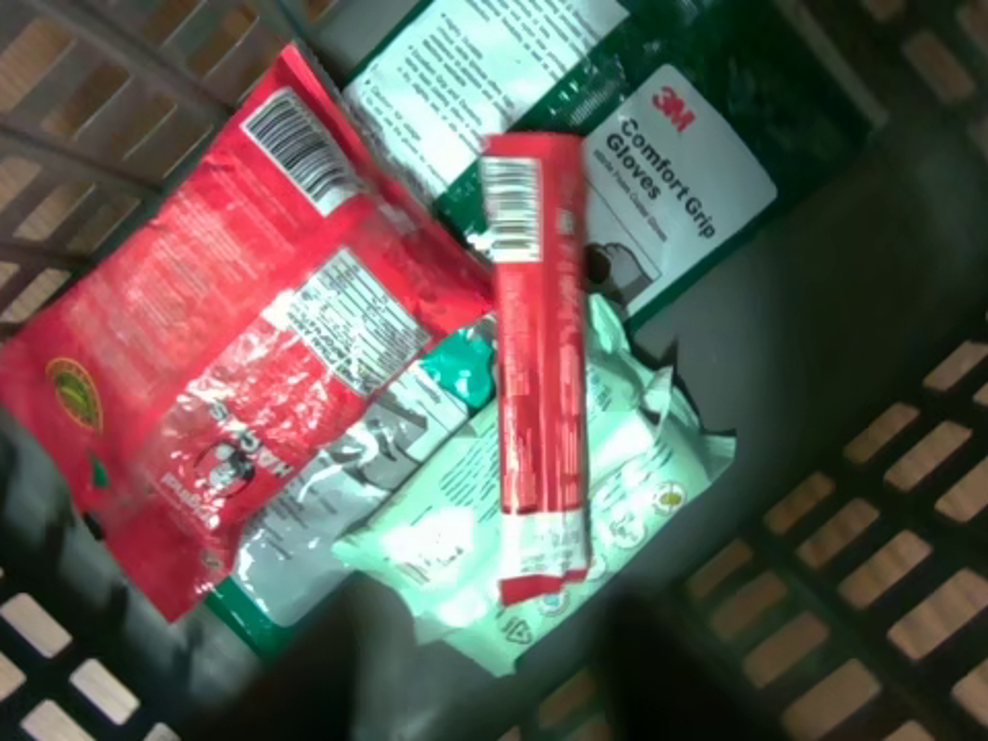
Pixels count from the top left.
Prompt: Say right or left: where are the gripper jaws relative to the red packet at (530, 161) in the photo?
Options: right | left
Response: left

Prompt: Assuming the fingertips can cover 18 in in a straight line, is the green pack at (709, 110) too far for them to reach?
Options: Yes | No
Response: No

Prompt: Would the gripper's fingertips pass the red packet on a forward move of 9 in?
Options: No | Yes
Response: Yes

